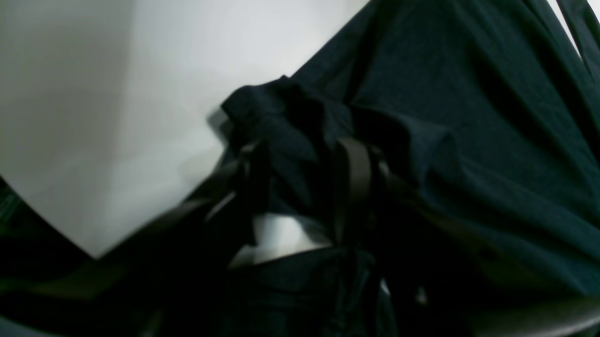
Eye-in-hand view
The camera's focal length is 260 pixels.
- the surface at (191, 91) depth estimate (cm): 14.7
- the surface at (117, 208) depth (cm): 12.8
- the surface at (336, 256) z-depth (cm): 13.6
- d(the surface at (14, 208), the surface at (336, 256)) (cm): 15.7
